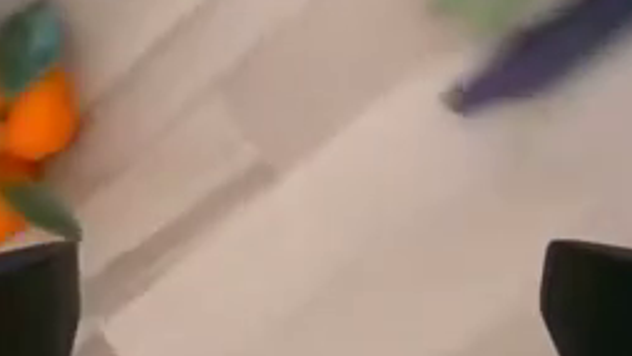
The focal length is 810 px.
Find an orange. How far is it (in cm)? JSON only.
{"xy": [38, 130], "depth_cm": 33.3}
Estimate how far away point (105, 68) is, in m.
0.35
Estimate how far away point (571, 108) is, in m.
0.30
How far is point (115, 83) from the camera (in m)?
0.35
